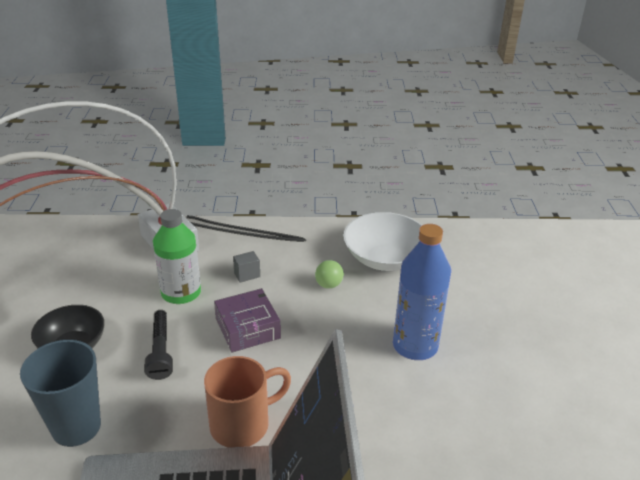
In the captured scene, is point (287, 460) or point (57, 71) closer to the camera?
point (287, 460)

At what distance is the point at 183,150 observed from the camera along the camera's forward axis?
9.463ft

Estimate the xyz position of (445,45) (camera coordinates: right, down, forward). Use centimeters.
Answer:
(70.4, -109.2, 387.6)

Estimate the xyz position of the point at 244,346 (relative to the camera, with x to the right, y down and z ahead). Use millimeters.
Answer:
(-107, 151, 978)

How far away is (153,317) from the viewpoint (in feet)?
3.29

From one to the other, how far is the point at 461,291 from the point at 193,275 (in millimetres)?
419

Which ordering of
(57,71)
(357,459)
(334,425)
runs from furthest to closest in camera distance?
(57,71), (334,425), (357,459)

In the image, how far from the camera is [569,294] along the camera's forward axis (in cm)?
109.3

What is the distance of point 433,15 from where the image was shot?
3757 millimetres

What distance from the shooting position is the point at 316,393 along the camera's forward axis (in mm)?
731

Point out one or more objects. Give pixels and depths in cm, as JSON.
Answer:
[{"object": "ball", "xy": [329, 274], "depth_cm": 106.5}, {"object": "box", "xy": [247, 320], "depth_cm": 97.6}]

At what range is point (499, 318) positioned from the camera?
1.04 m

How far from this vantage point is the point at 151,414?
0.89 meters

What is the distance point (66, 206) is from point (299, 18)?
1702 millimetres

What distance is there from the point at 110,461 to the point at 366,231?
22.37 inches

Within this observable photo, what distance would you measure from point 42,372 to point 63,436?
8.1 cm

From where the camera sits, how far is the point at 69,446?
2.765 ft

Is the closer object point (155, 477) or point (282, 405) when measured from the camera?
point (155, 477)
